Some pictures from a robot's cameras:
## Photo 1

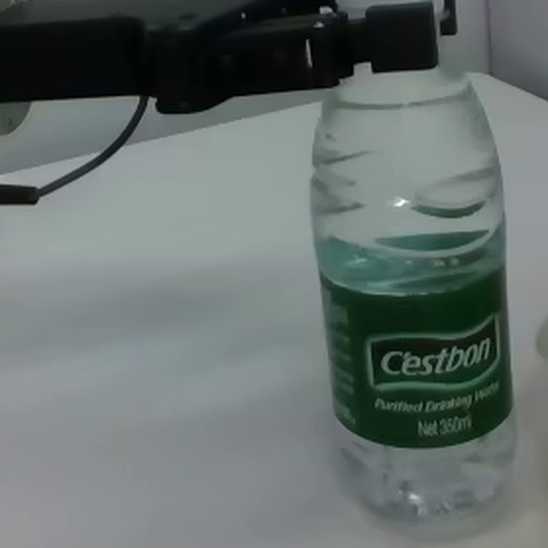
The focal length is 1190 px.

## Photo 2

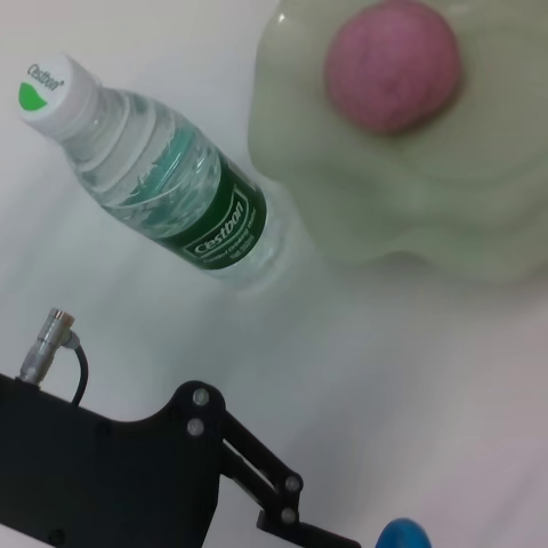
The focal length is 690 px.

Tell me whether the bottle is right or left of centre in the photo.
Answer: Left.
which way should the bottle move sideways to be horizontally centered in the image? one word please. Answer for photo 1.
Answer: Left.
